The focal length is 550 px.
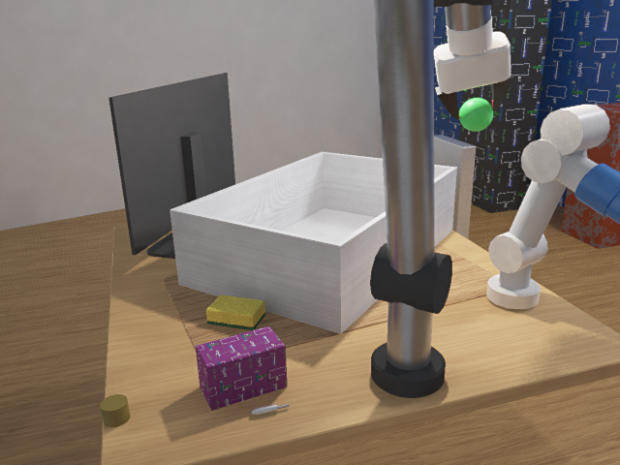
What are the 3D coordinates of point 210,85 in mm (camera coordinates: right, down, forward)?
(-257, -379, 1428)

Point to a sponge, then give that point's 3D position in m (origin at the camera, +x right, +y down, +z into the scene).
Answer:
[235,312], at (-0.135, 0.145, 1.004)

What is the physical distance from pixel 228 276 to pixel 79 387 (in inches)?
47.26

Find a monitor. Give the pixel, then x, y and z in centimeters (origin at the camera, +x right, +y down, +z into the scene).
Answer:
[170,153], at (-31.9, -18.1, 126.6)

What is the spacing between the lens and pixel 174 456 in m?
0.719

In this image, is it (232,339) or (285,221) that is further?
(285,221)

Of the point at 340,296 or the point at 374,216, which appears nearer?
the point at 340,296

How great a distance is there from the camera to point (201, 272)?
1.137m

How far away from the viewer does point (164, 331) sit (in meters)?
1.012

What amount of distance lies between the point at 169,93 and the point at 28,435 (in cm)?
122.9

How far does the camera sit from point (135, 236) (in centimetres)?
115.5

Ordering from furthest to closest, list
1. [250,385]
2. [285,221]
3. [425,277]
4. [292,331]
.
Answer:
1. [285,221]
2. [292,331]
3. [250,385]
4. [425,277]

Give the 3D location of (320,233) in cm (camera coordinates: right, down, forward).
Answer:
(2.7, 0.4, 144.6)

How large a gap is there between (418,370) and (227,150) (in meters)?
0.939

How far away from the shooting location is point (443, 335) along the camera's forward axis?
97.8cm

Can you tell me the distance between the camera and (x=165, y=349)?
0.958m

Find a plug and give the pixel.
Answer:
[267, 410]

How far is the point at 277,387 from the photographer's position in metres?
0.841

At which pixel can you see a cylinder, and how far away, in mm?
[114, 411], 765 mm

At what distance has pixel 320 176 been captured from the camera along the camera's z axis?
159.4cm

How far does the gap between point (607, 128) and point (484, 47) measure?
25.2 cm
